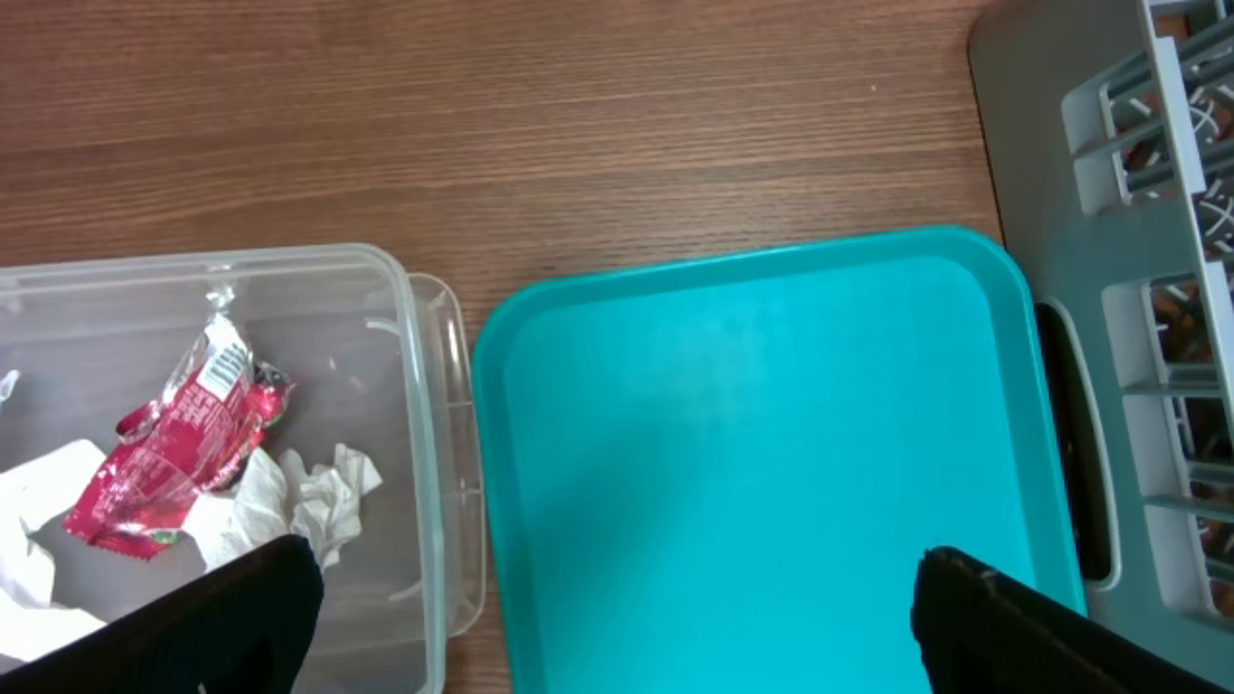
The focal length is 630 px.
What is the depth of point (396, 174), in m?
0.345
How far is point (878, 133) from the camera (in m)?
0.357
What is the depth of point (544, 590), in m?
0.333
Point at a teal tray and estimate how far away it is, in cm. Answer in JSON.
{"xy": [764, 411], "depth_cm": 34.3}
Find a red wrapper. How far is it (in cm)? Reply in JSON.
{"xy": [189, 434], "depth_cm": 29.8}
